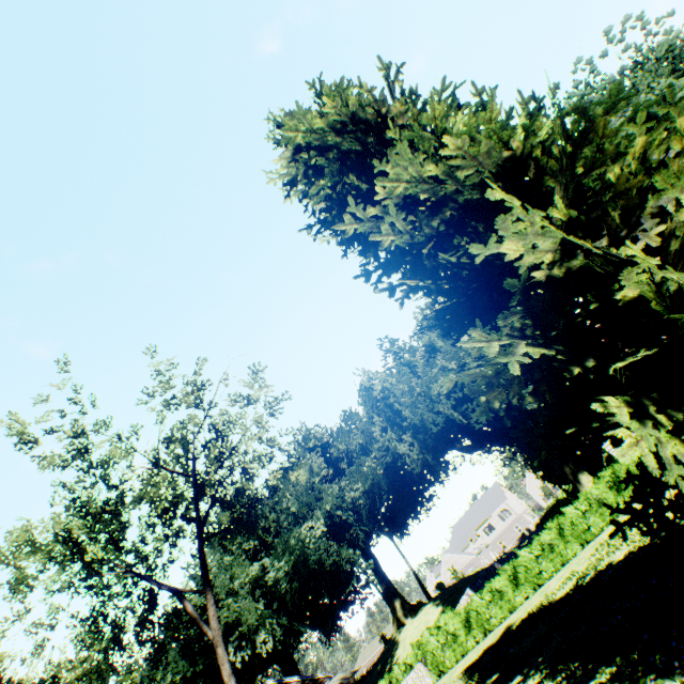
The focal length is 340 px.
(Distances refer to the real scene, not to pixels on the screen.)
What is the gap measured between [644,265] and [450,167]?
5537 millimetres

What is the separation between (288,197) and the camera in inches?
567

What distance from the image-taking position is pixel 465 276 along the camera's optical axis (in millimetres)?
9164

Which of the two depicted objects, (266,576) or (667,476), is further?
(266,576)

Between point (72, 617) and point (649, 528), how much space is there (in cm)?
3082

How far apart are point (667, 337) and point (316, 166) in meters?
12.6

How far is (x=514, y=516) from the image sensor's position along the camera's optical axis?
73.6 meters

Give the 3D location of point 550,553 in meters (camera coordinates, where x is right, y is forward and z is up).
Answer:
(12.69, 20.77, -12.82)

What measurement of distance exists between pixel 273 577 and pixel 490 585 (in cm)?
2189

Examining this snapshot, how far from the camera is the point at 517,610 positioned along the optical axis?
20.6 m

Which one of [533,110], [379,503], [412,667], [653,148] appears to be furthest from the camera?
[379,503]

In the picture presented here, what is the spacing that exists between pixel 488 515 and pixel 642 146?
8608 centimetres

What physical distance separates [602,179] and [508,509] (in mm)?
84885

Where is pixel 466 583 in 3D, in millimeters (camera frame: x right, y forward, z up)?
(15871, 43594, -30720)

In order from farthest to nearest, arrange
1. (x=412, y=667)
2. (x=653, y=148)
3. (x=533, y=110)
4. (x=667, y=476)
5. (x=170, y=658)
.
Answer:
(x=170, y=658), (x=412, y=667), (x=533, y=110), (x=653, y=148), (x=667, y=476)

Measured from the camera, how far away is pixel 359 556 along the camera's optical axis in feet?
127

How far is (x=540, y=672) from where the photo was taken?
10.2 metres

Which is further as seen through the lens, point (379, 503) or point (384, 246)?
point (379, 503)

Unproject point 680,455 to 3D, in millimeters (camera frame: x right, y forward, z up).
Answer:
(4787, 4840, -1611)

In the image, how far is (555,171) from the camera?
7.43 m

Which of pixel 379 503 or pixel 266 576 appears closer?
pixel 266 576

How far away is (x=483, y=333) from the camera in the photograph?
6406 millimetres

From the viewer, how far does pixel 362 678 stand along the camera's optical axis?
56469 millimetres
